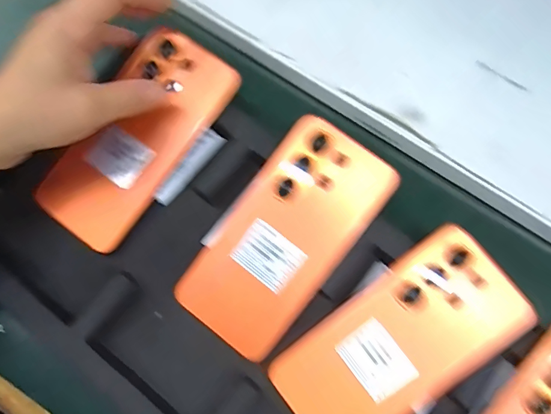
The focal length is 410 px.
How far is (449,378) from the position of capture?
284 mm

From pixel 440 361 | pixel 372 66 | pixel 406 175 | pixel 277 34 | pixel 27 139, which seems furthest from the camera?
pixel 277 34

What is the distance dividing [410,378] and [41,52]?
0.31 meters

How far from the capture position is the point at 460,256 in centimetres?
29.2

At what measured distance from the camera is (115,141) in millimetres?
301

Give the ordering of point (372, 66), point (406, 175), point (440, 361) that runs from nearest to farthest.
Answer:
1. point (440, 361)
2. point (406, 175)
3. point (372, 66)

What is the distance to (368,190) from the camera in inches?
11.66

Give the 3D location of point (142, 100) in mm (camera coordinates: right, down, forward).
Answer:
(-91, -73, 276)

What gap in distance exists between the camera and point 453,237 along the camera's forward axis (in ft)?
0.96

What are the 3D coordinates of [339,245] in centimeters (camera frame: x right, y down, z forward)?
(4.5, 2.7, 29.8)

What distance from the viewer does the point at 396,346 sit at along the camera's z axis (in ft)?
0.94

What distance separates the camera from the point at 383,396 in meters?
0.28

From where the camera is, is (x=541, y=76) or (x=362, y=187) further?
(x=541, y=76)

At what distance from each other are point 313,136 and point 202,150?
9.3 cm

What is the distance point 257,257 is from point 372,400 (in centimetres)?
12.3

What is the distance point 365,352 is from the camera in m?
0.29

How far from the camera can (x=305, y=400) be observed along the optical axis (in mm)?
285

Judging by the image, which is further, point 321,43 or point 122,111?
point 321,43

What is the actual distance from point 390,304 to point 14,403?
280 mm

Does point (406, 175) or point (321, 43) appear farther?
point (321, 43)

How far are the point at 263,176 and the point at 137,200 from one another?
96mm

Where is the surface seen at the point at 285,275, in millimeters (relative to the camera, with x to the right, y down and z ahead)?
(7, 48, 294)
